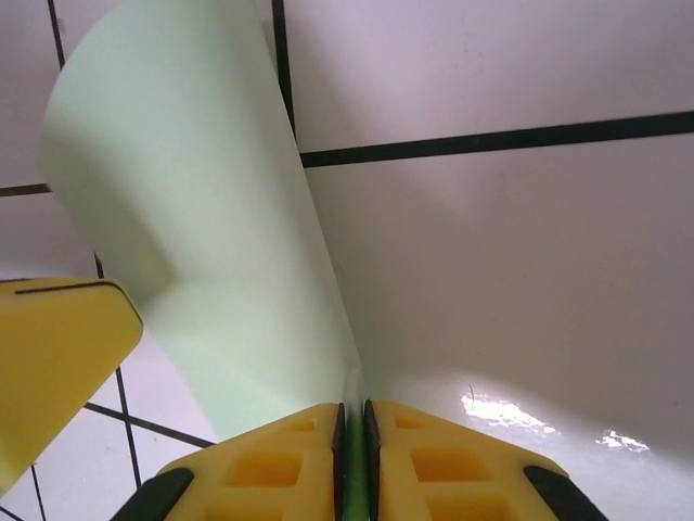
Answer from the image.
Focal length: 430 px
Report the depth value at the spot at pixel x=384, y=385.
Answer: 11.8cm
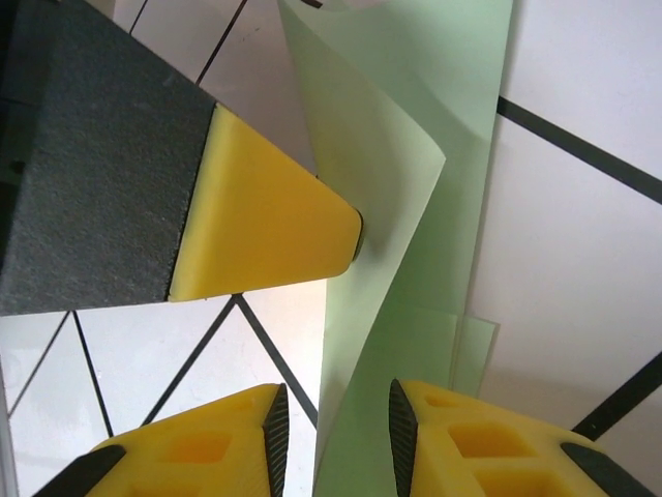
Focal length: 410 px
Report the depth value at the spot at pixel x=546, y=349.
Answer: 9.0cm
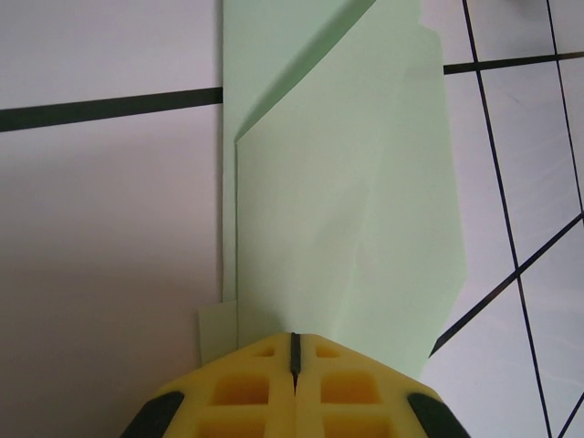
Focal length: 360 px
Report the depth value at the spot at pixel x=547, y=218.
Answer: 20.0cm
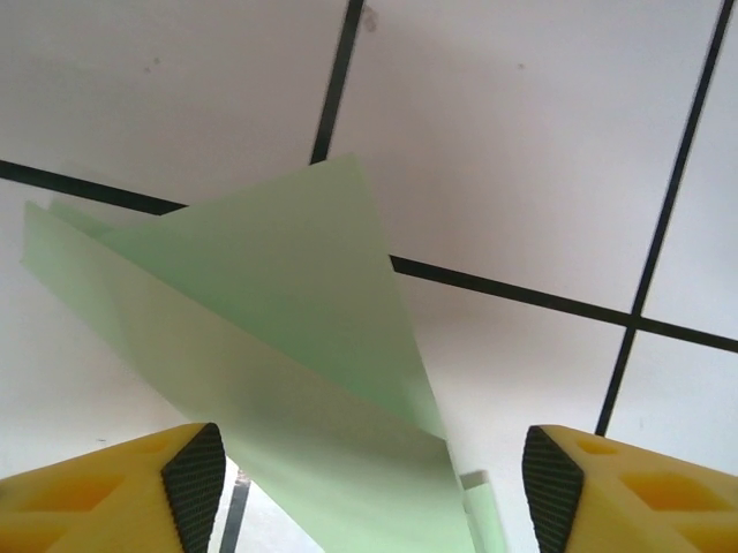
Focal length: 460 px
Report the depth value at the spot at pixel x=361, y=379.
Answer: 12.0cm
